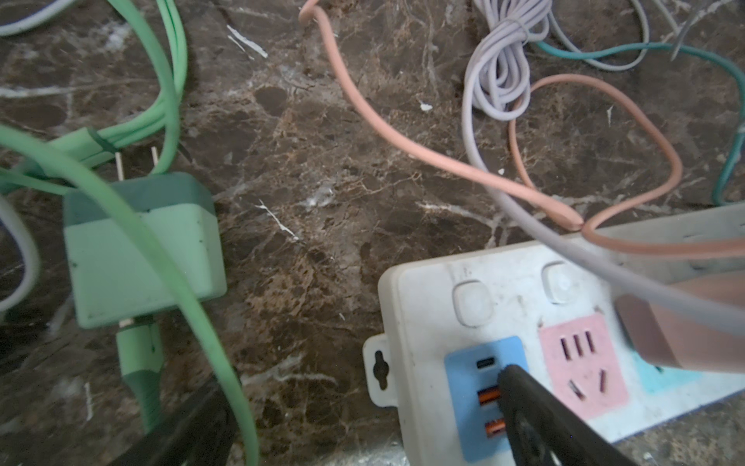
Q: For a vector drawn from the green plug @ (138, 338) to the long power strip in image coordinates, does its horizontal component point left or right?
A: right
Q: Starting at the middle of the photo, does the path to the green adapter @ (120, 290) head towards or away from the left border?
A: towards
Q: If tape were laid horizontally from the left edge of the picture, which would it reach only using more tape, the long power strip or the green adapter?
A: the long power strip
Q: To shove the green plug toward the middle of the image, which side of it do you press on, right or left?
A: left
